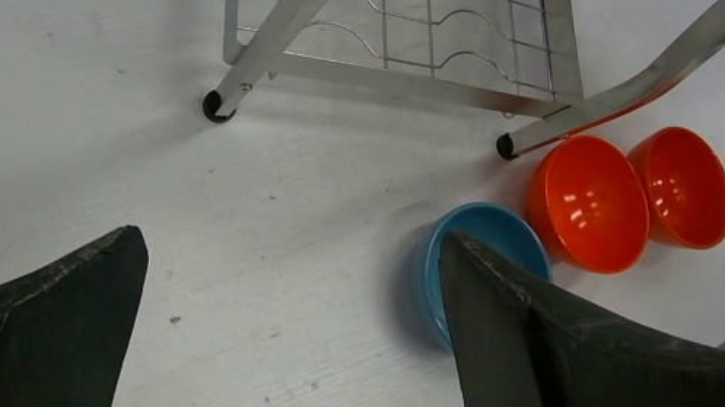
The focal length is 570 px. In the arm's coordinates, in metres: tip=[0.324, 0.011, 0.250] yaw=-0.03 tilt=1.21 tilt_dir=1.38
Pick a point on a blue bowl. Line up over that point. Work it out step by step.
Blue bowl: at (490, 223)
Going straight down, the gripper lands at: (155, 305)
Gap right in the image: about 0.243 m
Gap up in the image: about 0.068 m
Image right, in the arm's axes = (cos(yaw), sin(yaw)) = (cos(-0.03), sin(-0.03)) = (1.000, -0.030)
Image up, in the arm's axes = (-sin(yaw), cos(yaw)) = (0.030, 1.000)
Move = gap right * image right + gap up * image up = 0.243 * (1.000, -0.030) + 0.068 * (0.030, 1.000) = (0.245, 0.061) m
Target = tip + move = (0.324, 0.011) + (0.245, 0.061) = (0.569, 0.072) m
Length of the move = sqrt(0.245^2 + 0.061^2) = 0.252 m
Lined up before the move (within 0.02 m)? 0.252 >= 0.02, so no
